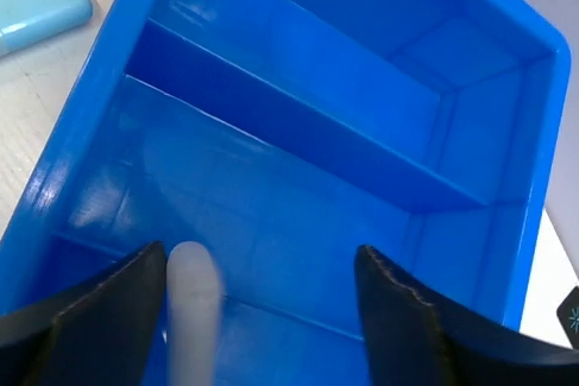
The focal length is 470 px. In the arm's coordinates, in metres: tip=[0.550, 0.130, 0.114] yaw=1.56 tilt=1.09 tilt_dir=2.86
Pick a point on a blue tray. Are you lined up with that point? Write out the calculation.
Blue tray: at (94, 126)
Where the gripper would land, going straight down: (204, 258)
Error right in the picture ≈ -0.050 m
Error up in the picture ≈ 0.036 m
Picture right, in the arm's axes = (cos(yaw), sin(yaw)) = (cos(1.56), sin(1.56)) = (0.011, 1.000)
Picture up, in the arm's axes = (-sin(yaw), cos(yaw)) = (-1.000, 0.011)
Move = error right × picture right + error up × picture up = -0.050 × (0.011, 1.000) + 0.036 × (-1.000, 0.011) = (-0.037, -0.050) m
Target = tip + move = (0.550, 0.130) + (-0.037, -0.050) = (0.513, 0.080) m
Distance to move = √((-0.037)² + (-0.050)²) = 0.062 m
Lined up (within 0.02 m)? 0.062 ≥ 0.02, so no
